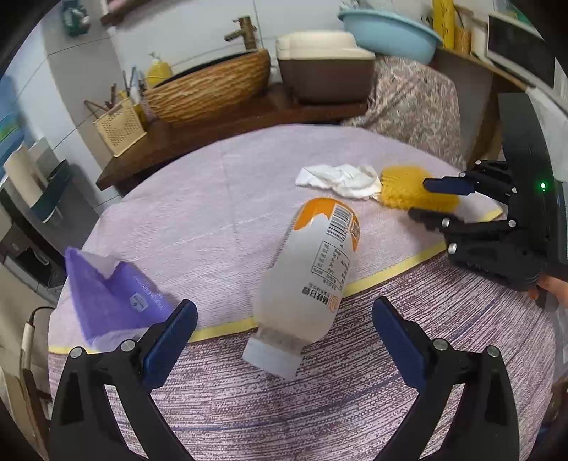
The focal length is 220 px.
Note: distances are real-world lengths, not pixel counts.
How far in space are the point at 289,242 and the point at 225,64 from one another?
18.58 inches

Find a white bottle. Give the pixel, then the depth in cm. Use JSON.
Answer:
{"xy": [312, 269], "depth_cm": 14.0}

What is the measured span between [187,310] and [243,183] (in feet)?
0.723

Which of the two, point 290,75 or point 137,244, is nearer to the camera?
point 137,244

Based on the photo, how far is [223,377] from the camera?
0.154 meters

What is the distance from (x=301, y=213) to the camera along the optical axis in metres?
0.174

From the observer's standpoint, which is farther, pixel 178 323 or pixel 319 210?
pixel 319 210

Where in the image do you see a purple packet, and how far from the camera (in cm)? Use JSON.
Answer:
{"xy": [109, 294], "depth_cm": 16.0}

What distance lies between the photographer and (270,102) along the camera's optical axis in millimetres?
486

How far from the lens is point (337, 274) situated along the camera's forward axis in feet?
0.479

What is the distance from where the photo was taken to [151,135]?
53.4cm

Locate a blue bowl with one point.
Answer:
(390,28)

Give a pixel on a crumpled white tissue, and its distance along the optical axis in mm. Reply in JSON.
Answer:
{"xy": [340, 179], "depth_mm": 235}

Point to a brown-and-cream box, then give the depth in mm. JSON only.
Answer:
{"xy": [323, 67], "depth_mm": 350}

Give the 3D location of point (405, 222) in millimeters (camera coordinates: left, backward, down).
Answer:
(-137, -222, -17)

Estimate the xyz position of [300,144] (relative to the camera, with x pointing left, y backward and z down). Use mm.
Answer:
(-25, -327, -150)

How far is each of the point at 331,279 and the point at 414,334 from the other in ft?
0.247

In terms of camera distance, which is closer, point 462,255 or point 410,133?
point 462,255

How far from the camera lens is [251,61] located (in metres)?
0.396

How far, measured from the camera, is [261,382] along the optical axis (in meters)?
0.149

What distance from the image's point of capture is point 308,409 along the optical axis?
13.2 cm

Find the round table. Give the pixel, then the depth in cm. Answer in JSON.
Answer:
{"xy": [319, 407], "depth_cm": 13.2}

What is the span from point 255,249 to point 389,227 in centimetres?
14.8
